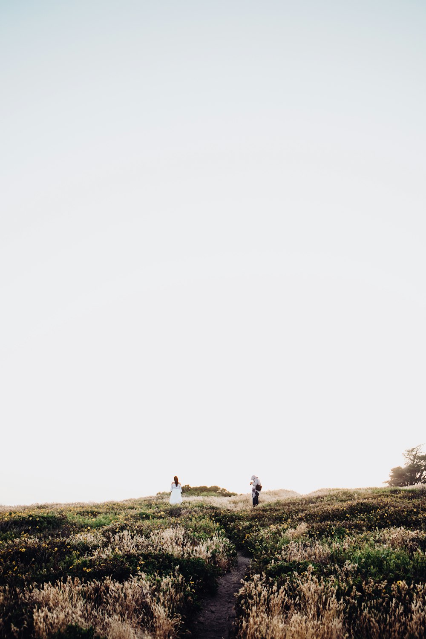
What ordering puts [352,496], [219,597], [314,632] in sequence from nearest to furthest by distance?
[314,632] → [219,597] → [352,496]

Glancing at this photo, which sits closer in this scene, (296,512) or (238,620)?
(238,620)

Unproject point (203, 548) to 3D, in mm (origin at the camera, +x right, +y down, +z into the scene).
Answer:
(-238, 5952, 8500)

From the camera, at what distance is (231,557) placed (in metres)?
9.05

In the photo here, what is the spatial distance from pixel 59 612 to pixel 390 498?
1541 cm

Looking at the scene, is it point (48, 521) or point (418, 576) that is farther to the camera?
point (48, 521)

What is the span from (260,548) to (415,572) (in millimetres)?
4343

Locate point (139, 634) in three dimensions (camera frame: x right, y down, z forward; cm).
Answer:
(-109, 467, 485)

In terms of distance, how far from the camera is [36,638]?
15.1 feet

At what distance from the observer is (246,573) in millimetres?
7875

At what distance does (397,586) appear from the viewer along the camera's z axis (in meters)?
5.68

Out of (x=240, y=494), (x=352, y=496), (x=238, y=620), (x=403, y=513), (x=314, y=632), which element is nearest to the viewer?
(x=314, y=632)

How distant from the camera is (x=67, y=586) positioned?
5859 millimetres

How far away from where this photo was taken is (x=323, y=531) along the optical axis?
10.5 metres

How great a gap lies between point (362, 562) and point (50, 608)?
6084mm

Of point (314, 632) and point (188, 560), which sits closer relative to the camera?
point (314, 632)

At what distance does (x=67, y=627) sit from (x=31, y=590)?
1.92 m

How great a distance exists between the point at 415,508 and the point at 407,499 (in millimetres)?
3152

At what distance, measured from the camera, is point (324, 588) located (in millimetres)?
5902

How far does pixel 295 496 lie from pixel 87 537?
58.8 feet

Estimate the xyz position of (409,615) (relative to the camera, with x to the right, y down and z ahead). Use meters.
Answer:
(2.84, 4.29, 4.75)

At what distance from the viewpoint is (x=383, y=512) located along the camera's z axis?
38.6 feet

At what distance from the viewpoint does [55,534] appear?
10445 millimetres
